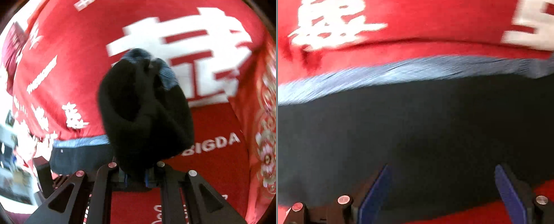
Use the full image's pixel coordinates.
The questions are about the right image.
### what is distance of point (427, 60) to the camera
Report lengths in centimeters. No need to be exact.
about 20 cm

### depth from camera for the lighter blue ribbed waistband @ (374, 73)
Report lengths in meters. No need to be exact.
about 0.21 m

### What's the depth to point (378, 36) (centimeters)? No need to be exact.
about 23 cm

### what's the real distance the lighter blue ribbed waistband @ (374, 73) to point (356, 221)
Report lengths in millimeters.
about 176 mm

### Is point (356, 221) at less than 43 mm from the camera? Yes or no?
no

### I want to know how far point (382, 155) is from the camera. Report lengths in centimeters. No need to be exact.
about 17 cm

